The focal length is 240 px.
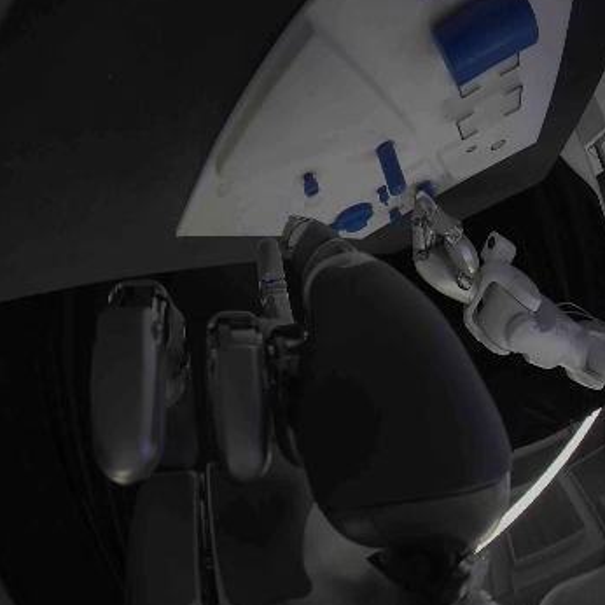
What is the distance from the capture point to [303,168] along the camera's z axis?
0.616ft

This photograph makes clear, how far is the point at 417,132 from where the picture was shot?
19.1 centimetres

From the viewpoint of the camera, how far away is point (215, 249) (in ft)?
1.058

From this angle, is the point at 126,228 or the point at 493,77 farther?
the point at 126,228

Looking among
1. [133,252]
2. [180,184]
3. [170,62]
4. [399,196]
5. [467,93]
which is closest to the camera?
[170,62]

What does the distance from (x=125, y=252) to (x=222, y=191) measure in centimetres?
14.5

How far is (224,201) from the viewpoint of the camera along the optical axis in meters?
0.220

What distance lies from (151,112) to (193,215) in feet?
0.369

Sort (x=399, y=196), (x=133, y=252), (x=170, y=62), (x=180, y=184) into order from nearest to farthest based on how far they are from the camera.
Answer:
(x=170, y=62) → (x=180, y=184) → (x=133, y=252) → (x=399, y=196)

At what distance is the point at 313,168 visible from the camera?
19.1 cm

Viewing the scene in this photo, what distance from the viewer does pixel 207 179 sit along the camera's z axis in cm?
18.0

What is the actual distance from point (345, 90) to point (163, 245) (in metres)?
0.245

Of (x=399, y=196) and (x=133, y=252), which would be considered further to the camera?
(x=399, y=196)

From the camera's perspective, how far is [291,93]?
11.4cm

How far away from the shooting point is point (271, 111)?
12.2cm

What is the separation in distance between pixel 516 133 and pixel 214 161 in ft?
1.191

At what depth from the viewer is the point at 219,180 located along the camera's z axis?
187 millimetres

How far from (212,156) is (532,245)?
1333 millimetres

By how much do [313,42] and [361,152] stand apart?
0.361 ft

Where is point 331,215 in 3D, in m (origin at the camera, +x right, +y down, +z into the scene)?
(0.042, -0.103, 0.337)

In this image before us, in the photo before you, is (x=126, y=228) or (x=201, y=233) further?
(x=201, y=233)

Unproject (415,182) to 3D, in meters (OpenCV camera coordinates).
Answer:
(0.156, -0.135, 0.287)

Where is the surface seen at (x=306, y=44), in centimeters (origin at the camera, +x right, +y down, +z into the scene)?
(0.0, -10.1, 8.8)
